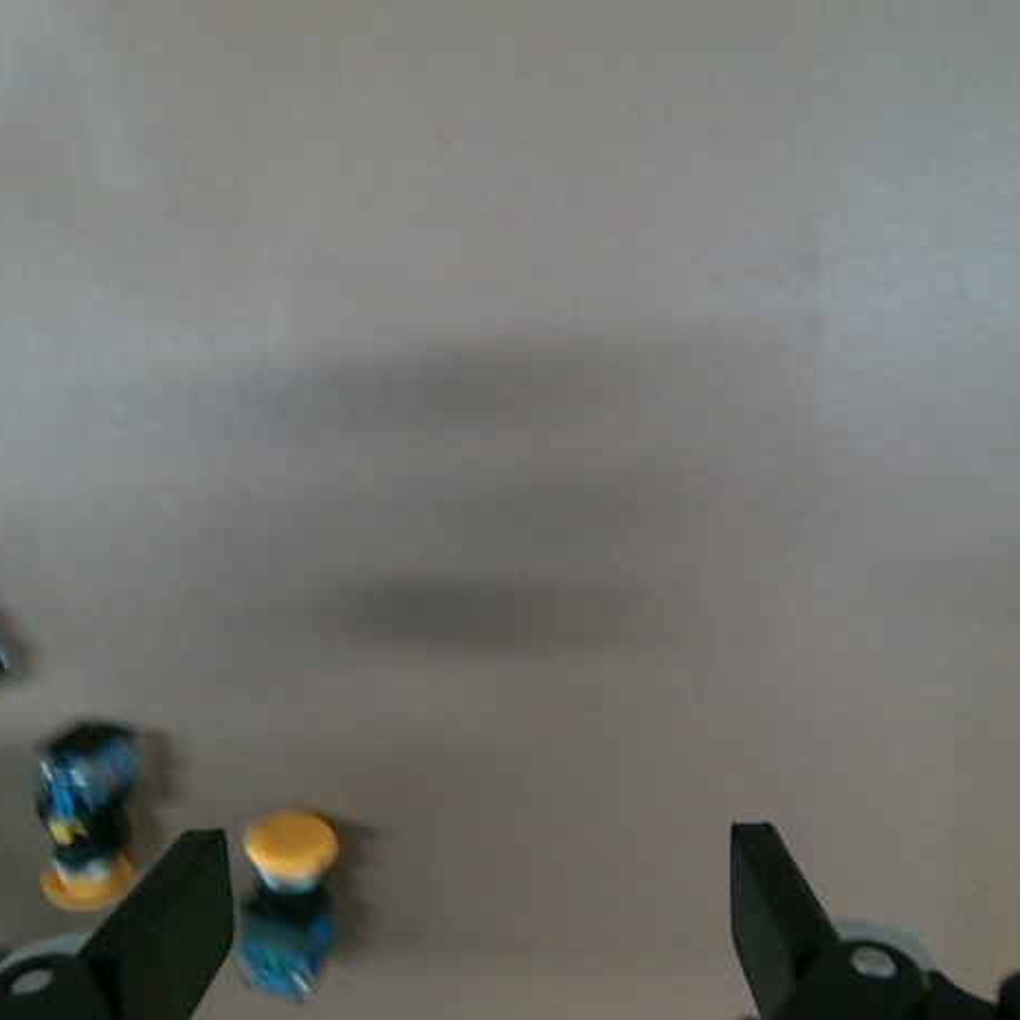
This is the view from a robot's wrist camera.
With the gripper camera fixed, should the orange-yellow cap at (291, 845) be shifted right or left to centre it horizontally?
right
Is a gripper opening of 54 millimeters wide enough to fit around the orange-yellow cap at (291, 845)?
yes
